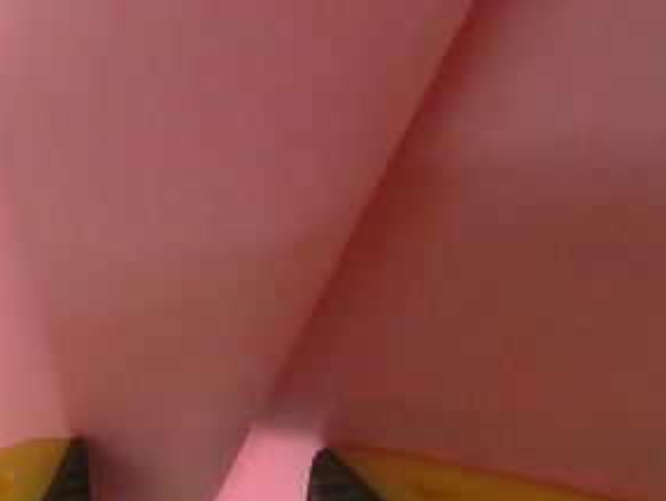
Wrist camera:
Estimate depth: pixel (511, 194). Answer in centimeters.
7.1 cm from the camera.
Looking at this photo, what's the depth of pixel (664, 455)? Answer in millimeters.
76 mm.
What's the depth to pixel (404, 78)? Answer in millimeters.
I'd estimate 71 mm.
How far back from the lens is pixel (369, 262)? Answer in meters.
Somewhere near 0.080 m.
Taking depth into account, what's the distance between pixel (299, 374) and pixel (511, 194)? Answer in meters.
0.028 m
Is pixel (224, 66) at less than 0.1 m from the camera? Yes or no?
Yes
